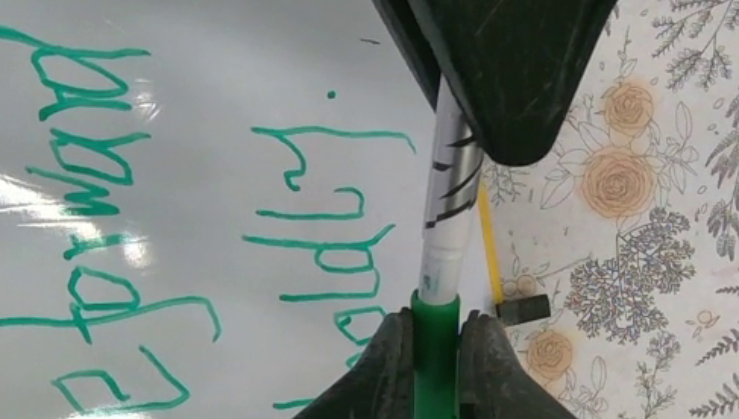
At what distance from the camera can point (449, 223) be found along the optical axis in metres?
0.126

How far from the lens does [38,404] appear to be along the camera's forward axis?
238mm

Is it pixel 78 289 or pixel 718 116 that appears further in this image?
pixel 718 116

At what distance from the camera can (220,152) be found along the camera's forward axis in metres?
0.279

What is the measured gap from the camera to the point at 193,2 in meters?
0.278

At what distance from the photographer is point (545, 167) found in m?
0.365

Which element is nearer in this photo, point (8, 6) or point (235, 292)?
point (8, 6)

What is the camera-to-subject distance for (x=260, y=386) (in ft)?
0.914

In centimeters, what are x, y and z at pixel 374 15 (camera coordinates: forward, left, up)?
(32.2, -0.3, 9.3)

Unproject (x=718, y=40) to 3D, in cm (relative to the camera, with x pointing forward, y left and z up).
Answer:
(33.6, -18.9, 9.2)

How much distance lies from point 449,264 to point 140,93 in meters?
0.177

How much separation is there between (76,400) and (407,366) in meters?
0.182

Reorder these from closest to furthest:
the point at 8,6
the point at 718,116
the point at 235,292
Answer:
the point at 8,6, the point at 235,292, the point at 718,116

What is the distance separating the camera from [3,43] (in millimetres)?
244

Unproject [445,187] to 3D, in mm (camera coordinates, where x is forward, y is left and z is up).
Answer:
(123, -15, 4)

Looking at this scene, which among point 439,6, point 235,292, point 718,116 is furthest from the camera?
point 718,116

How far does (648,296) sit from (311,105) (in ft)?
0.697

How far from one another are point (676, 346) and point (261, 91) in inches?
10.25

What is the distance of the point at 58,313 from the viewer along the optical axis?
0.244 metres

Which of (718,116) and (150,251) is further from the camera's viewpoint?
(718,116)

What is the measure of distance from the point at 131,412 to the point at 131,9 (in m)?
0.152

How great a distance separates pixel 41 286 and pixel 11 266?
0.011m

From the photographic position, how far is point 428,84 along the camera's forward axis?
122mm
